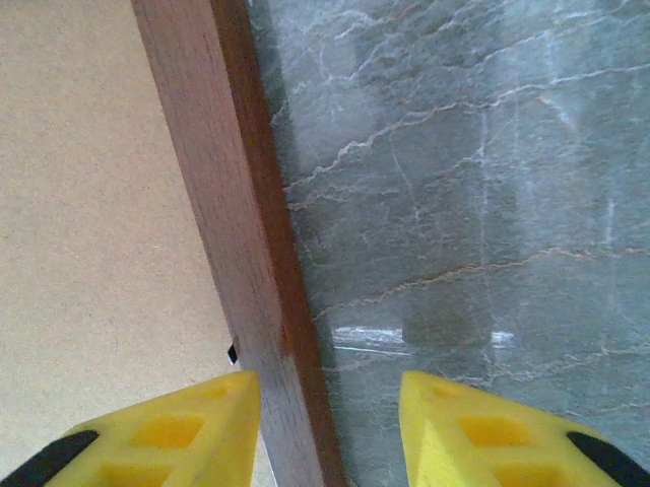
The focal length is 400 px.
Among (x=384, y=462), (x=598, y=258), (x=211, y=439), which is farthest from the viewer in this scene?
(x=384, y=462)

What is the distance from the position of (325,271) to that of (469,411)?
0.148 feet

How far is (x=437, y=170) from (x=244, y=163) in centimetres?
4.0

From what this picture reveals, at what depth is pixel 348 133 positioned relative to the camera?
85 millimetres

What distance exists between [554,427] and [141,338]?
10.7 centimetres

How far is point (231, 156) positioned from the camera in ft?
0.255

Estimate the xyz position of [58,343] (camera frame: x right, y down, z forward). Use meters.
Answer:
(-0.088, 0.034, 0.128)

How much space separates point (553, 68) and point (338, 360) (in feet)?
0.276

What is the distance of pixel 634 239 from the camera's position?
0.269ft

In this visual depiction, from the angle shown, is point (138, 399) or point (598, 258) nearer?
point (598, 258)

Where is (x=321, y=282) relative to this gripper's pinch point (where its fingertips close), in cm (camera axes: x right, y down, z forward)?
(-0.2, -2.4, 0.8)

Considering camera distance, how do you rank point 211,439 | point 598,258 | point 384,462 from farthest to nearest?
point 384,462 → point 598,258 → point 211,439

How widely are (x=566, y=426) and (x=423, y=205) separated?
49 millimetres

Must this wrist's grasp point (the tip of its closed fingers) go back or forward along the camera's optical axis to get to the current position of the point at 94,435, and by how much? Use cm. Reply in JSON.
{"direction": "back", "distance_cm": 3.1}

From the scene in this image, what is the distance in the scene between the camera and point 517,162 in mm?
81

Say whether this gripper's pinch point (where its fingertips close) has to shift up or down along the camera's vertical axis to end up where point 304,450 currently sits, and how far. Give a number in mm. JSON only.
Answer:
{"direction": "down", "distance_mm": 21}

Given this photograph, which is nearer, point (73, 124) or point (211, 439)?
point (211, 439)

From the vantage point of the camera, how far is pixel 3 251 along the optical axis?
0.117 meters

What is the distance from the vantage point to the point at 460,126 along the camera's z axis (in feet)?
0.263

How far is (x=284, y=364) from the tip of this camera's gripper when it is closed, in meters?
0.012

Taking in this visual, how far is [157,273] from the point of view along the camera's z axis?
0.350 ft

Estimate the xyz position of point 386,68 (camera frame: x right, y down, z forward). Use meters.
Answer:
(0.011, -0.034, 0.079)

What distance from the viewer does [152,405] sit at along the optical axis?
7.2 centimetres

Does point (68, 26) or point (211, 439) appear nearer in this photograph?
point (211, 439)

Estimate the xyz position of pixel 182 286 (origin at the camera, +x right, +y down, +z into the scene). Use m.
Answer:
(-0.039, 0.012, 0.106)

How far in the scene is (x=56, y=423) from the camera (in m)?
0.143

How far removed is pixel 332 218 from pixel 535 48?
0.052m
